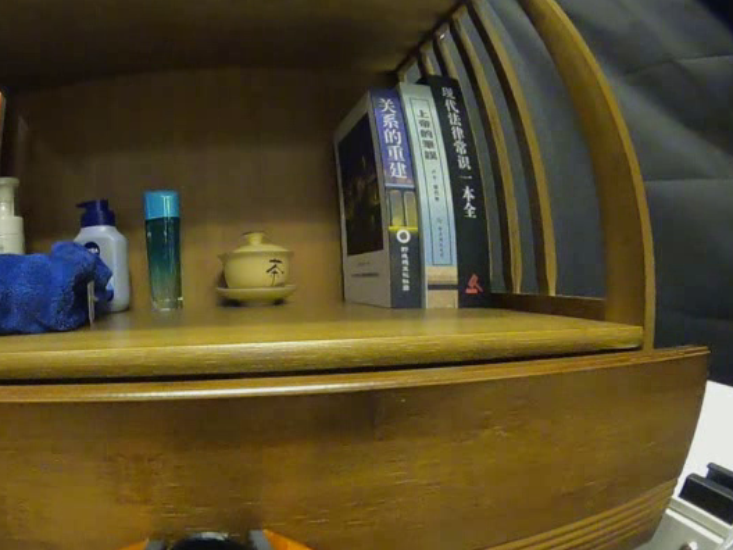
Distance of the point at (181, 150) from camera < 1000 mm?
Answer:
yes
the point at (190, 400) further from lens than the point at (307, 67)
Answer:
no
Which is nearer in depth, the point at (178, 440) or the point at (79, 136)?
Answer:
the point at (178, 440)
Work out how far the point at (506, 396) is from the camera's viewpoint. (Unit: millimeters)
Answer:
approx. 192 mm
